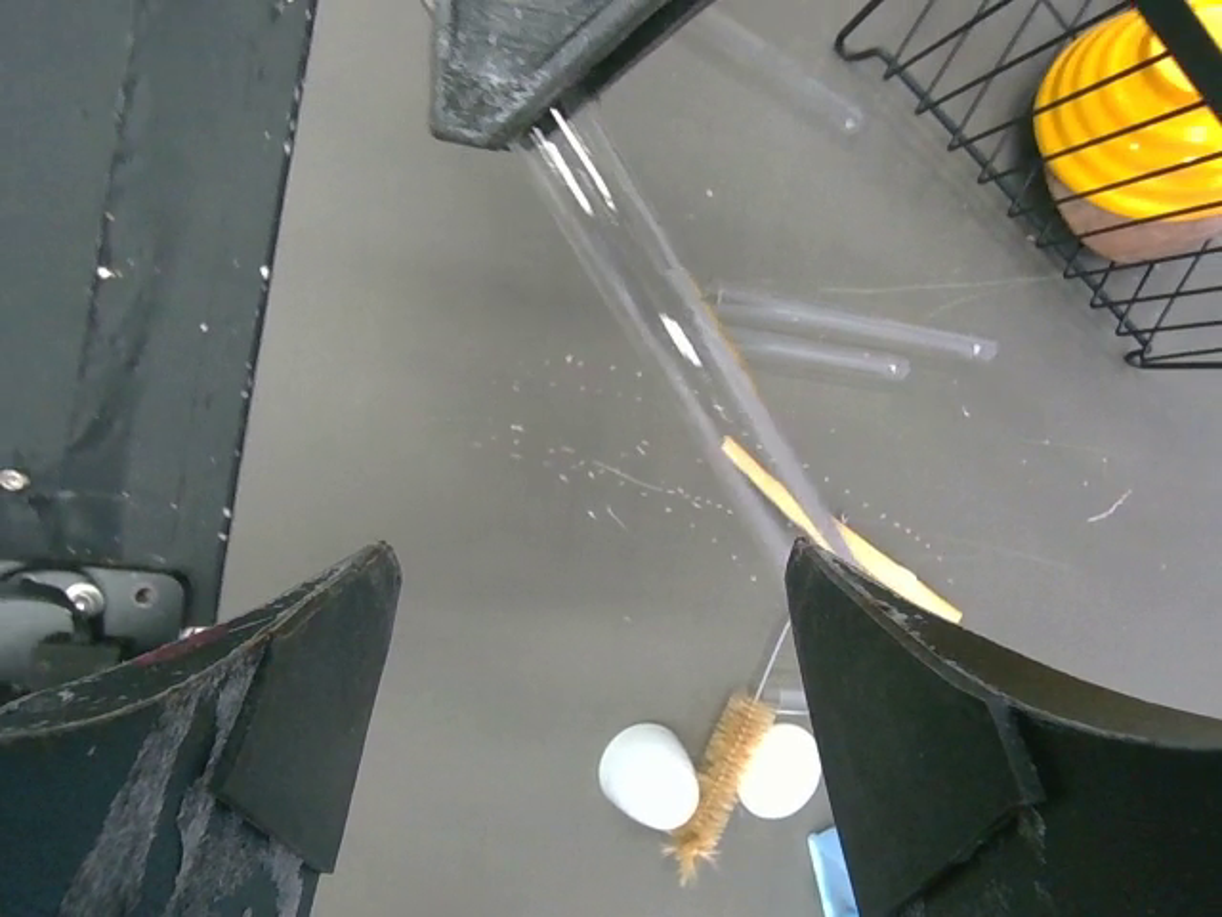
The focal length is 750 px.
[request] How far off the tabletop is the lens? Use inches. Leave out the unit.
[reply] 13.6
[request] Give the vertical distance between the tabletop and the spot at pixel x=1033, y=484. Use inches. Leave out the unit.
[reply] 0.0
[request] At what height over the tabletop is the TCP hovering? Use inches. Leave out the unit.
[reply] 8.0
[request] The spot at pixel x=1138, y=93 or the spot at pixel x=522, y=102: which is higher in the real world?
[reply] spot at pixel x=522, y=102
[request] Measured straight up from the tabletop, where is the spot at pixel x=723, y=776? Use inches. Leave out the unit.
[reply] 0.7
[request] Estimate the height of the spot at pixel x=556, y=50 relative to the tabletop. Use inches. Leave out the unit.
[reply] 8.7
